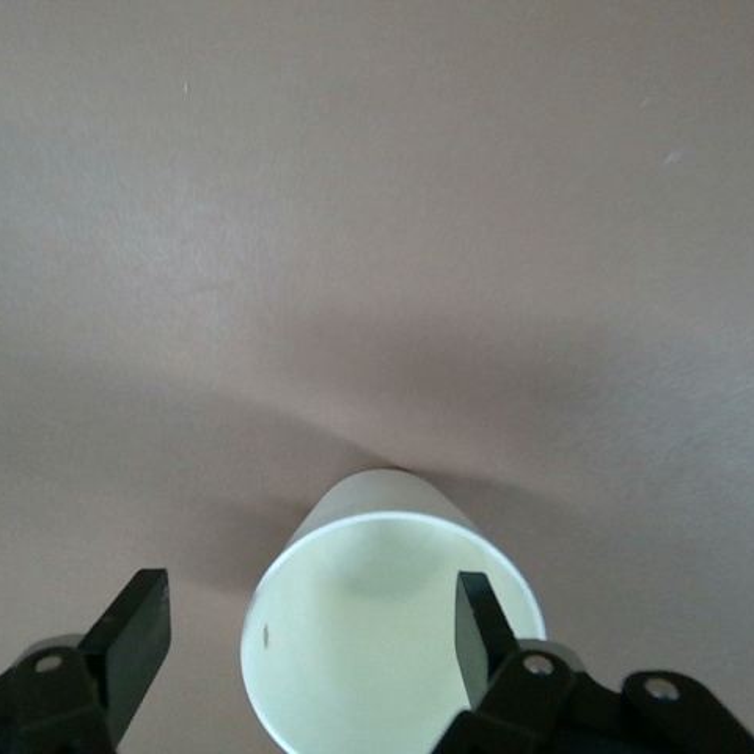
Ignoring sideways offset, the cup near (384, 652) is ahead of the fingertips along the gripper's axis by 4 cm.
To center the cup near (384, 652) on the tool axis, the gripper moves 2 cm to the right and 3 cm down.
